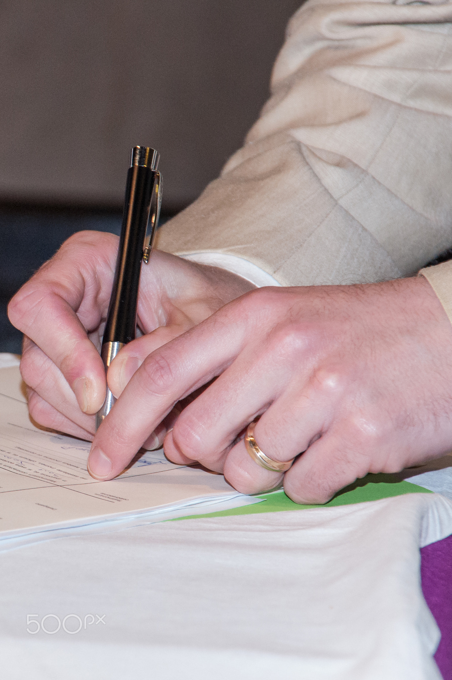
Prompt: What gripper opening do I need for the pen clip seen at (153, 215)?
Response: 0.4cm

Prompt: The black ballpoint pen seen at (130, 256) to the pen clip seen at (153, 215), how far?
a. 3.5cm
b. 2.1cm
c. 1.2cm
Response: a

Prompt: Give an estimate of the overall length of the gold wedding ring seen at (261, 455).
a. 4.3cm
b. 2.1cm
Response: b

